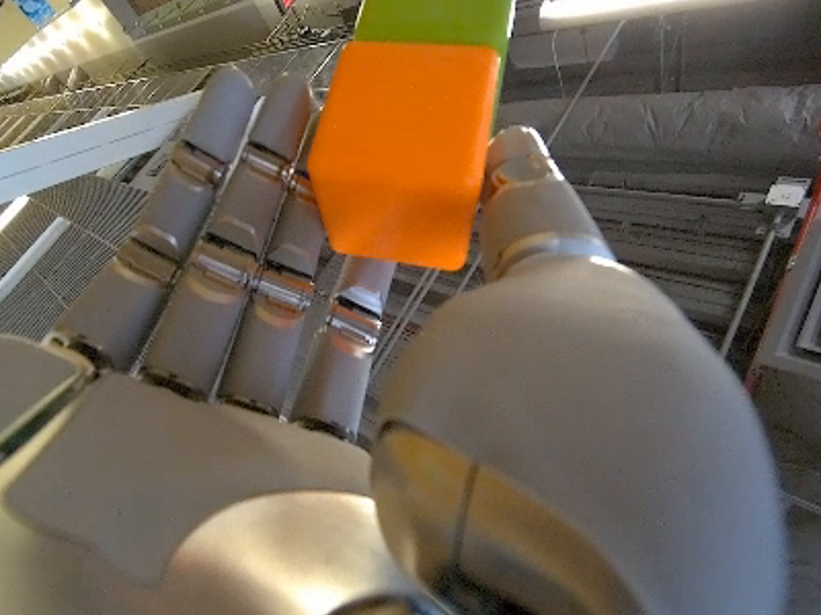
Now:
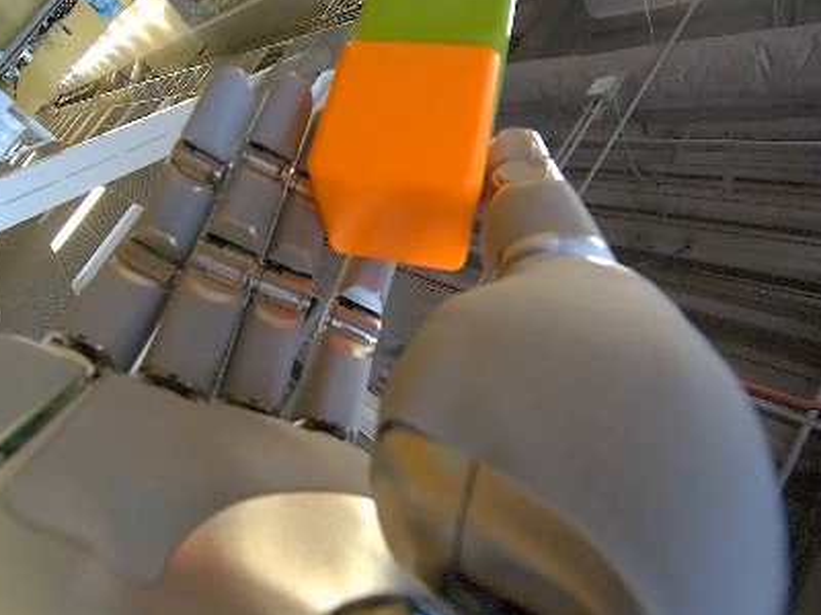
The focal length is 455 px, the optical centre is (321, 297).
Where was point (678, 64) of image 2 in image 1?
[581, 118]
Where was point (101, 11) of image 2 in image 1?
[31, 15]
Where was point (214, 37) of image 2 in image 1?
[157, 52]
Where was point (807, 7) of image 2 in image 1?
[688, 76]
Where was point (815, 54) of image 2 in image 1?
[690, 119]
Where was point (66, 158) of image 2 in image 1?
out of view
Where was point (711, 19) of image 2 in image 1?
[613, 79]
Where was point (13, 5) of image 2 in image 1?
out of view
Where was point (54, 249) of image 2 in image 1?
out of view
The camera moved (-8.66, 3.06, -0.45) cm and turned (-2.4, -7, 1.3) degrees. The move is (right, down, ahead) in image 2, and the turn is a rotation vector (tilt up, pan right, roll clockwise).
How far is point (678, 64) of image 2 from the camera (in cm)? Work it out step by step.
Match in image 1: (581, 118)
Lens distortion: small, but non-square pixels can throw off triangulation
Depth ≈ 228.8 cm
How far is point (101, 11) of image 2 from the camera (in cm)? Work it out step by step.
Match in image 1: (31, 15)
Lens distortion: small, but non-square pixels can throw off triangulation
Depth ≈ 447.9 cm
